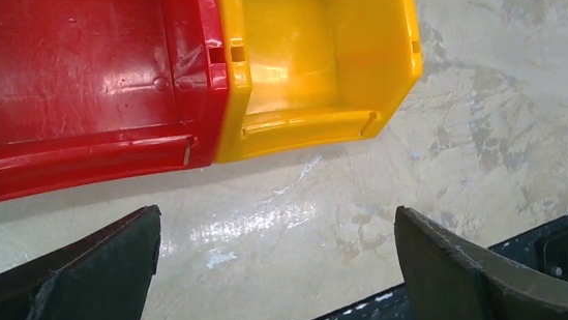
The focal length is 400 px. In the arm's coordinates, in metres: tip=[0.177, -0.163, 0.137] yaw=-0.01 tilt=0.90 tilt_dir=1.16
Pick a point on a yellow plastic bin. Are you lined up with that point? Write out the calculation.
Yellow plastic bin: at (325, 65)
Spot straight below the gripper: (197, 179)
Error right in the image ≈ 0.093 m
Error up in the image ≈ 0.079 m
Image right, in the arm's axes = (cos(yaw), sin(yaw)) = (cos(-0.01), sin(-0.01)) = (1.000, -0.010)
Image up, in the arm's axes = (-sin(yaw), cos(yaw)) = (0.010, 1.000)
Move = error right × image right + error up × image up = 0.093 × (1.000, -0.010) + 0.079 × (0.010, 1.000) = (0.094, 0.078) m
Goal = tip + move = (0.177, -0.163) + (0.094, 0.078) = (0.271, -0.085) m
Distance to move = √(0.094² + 0.078²) = 0.122 m
Lined up (within 0.02 m)? 0.122 ≥ 0.02, so no
